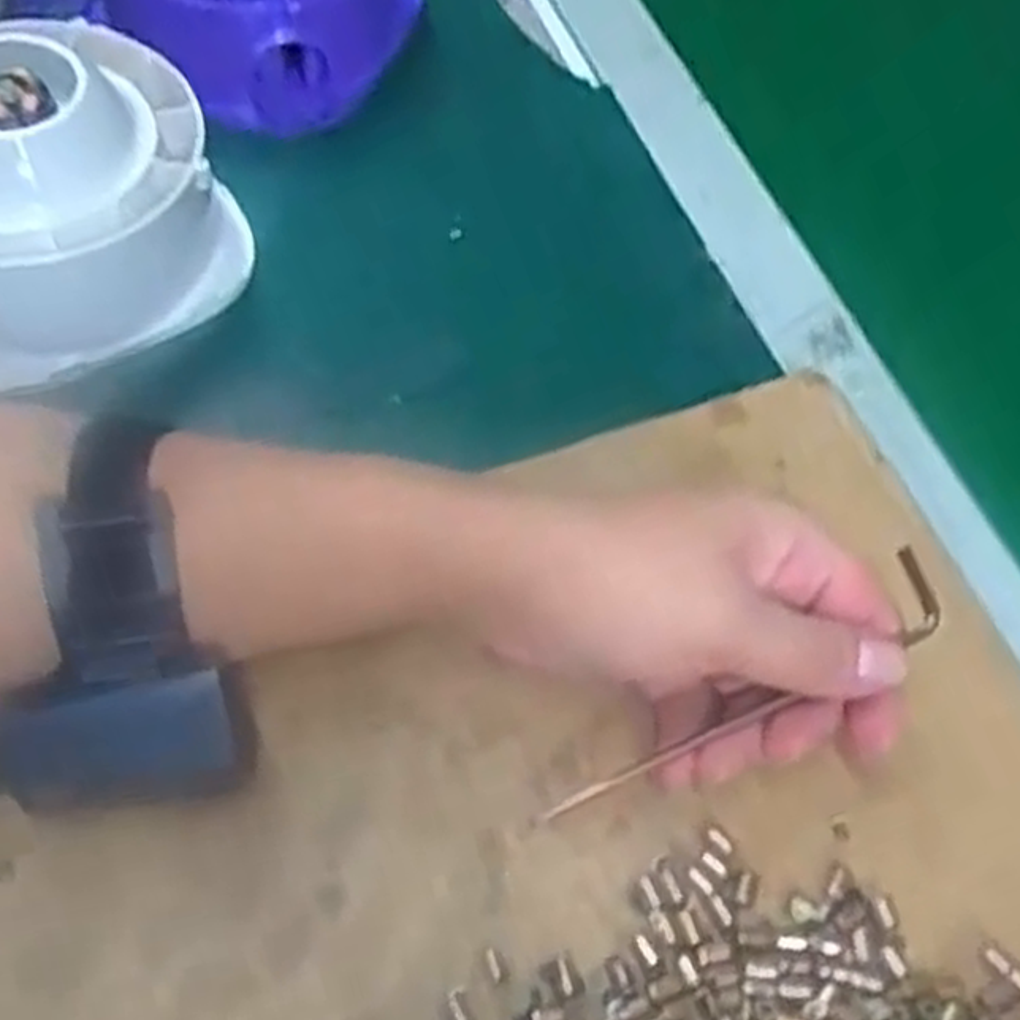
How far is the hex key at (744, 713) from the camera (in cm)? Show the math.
Edge pixels: (544, 823), (913, 549)
Actual size ≈ 14.0 cm
Size in the image = √((913 − 544)² + (823 − 549)²) = 460 px
Focal length ≈ 1160 px
Distance = focal length × actual size / size in the image = 1160 × 14.0 / 460 = 35.3 cm
